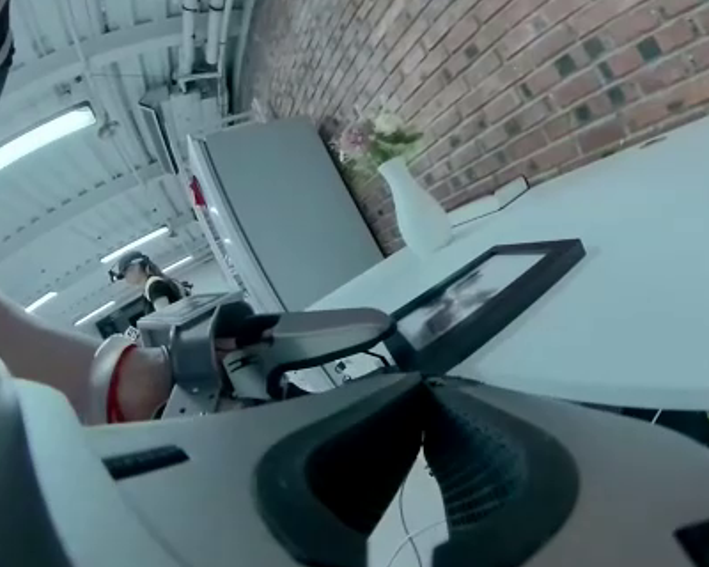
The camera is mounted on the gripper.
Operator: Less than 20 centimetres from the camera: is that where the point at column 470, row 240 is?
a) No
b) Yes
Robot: a
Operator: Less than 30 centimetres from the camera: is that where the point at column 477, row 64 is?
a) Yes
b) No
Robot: b
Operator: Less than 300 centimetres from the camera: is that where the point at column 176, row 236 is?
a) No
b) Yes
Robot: a
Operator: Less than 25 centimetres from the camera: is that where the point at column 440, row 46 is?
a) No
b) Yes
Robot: a
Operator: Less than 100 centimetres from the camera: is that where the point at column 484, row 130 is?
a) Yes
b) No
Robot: a
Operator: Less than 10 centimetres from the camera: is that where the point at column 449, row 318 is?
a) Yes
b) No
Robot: b
